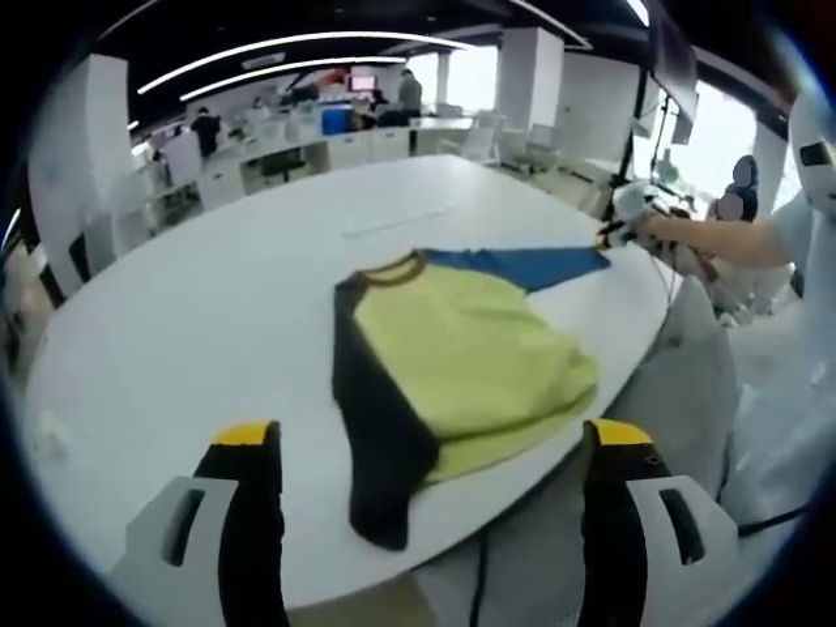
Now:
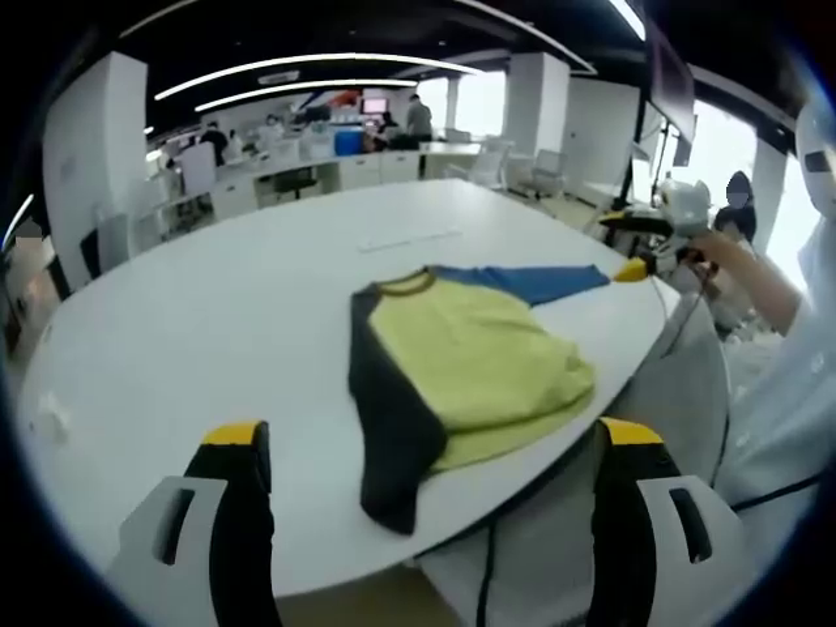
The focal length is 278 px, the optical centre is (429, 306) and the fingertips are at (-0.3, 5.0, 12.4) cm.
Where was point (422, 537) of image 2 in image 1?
[414, 552]
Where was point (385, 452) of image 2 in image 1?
[373, 465]
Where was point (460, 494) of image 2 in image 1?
[453, 506]
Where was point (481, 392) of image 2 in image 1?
[474, 393]
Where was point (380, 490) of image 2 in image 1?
[368, 506]
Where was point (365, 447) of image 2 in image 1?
[352, 458]
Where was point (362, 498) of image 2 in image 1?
[350, 514]
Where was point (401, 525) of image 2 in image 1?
[392, 541]
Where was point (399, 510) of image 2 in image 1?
[389, 525]
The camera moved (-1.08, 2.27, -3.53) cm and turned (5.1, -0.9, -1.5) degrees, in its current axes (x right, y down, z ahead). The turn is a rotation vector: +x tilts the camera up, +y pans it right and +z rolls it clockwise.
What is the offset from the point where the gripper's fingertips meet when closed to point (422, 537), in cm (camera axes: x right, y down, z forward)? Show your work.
Same point in image 1: (414, 552)
Lens distortion: too large to triangulate
Depth by eye ≈ 19.8 cm
Right of the camera ≈ -0.7 cm
Down from the camera ≈ 22.3 cm
Offset = (right, down, depth) − fingertips = (-0.7, 22.3, 19.8) − (-0.3, 5.0, 12.4) = (-0.4, 17.3, 7.4) cm
If I closed now, would that point be between the fingertips? no
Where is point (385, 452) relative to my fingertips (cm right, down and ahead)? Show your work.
Same point in image 1: (373, 465)
Lens distortion: too large to triangulate
Depth by eye ≈ 26.3 cm
Right of the camera ≈ -4.6 cm
Down from the camera ≈ 15.6 cm
Offset = (right, down, depth) − fingertips = (-4.6, 15.6, 26.3) − (-0.3, 5.0, 12.4) = (-4.3, 10.6, 13.9) cm
If I closed now, would that point be between the fingertips? no
